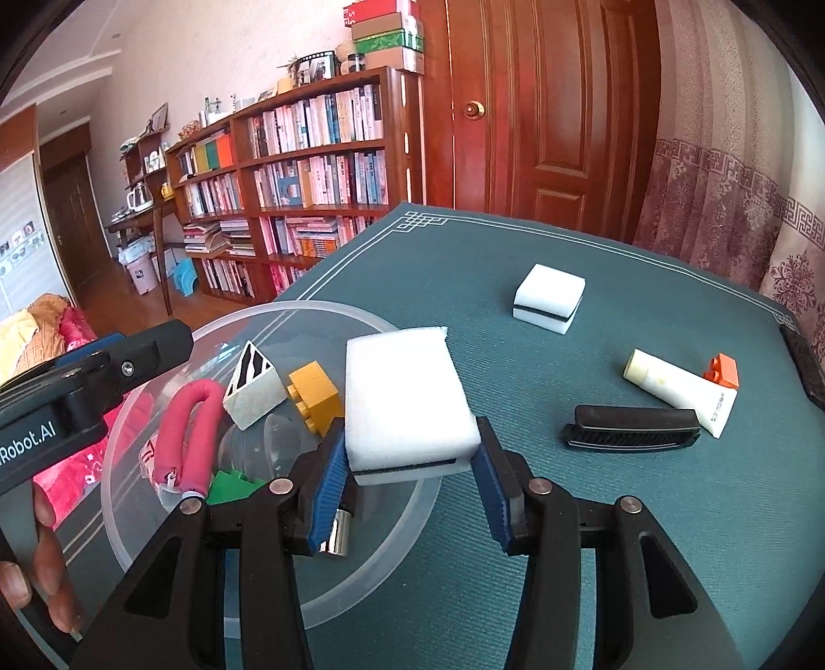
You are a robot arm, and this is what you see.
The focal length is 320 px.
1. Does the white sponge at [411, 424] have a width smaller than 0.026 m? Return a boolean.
False
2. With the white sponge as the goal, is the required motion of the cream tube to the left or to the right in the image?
Left.
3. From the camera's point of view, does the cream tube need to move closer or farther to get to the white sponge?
Closer.
